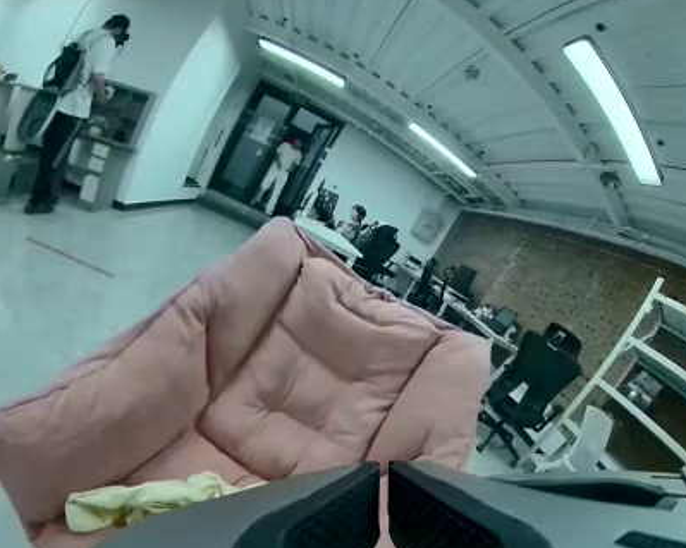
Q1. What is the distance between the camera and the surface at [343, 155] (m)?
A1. 4.7 m

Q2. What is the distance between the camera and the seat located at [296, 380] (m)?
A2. 0.5 m

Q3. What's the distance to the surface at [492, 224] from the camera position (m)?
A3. 4.2 m

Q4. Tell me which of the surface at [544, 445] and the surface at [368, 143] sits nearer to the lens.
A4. The surface at [544, 445]

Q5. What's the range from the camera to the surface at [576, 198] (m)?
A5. 2.6 m

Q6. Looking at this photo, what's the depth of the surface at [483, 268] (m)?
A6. 3.9 m

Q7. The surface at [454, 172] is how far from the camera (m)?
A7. 4.2 m

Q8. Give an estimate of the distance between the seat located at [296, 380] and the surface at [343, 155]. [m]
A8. 4.8 m

